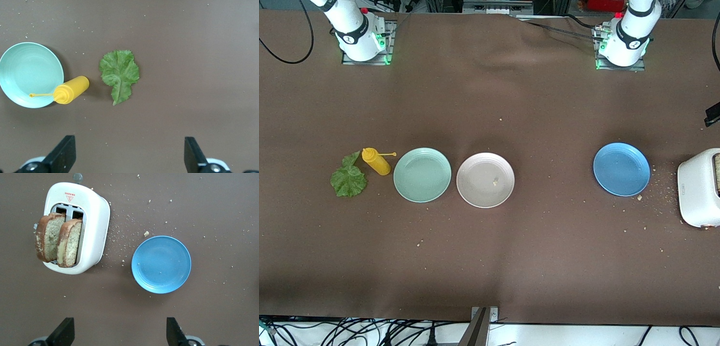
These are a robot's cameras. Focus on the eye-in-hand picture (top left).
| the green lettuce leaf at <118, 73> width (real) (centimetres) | 11.1 |
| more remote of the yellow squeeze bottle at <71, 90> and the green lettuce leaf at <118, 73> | green lettuce leaf |
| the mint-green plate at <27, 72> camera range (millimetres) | 569 |
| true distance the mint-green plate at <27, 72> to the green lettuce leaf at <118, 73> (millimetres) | 285 |
